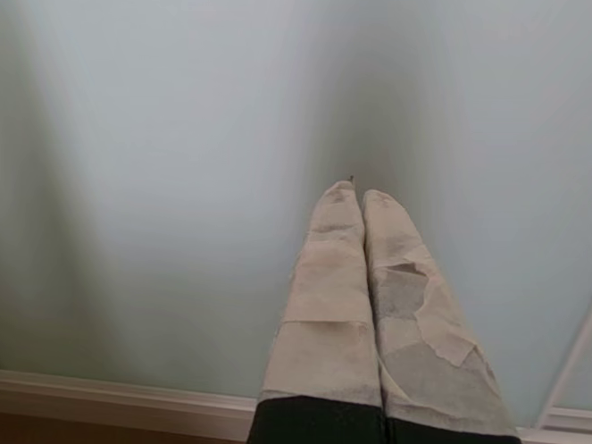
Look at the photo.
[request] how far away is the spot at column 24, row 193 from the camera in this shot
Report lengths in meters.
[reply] 0.67 m
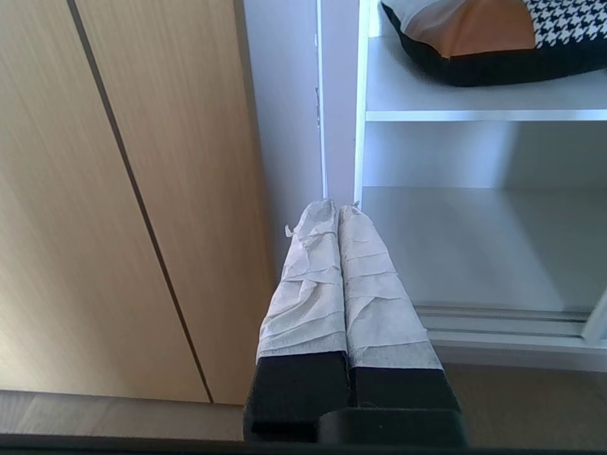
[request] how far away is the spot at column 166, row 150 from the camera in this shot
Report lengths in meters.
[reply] 0.43 m
